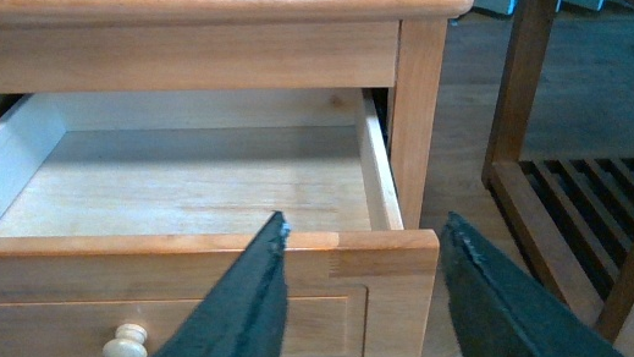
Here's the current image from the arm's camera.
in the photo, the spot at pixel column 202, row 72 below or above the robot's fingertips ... above
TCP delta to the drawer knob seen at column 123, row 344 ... left: 4.8 inches, down: 7.5 inches, forward: 4.0 inches
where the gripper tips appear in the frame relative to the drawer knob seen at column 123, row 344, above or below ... above
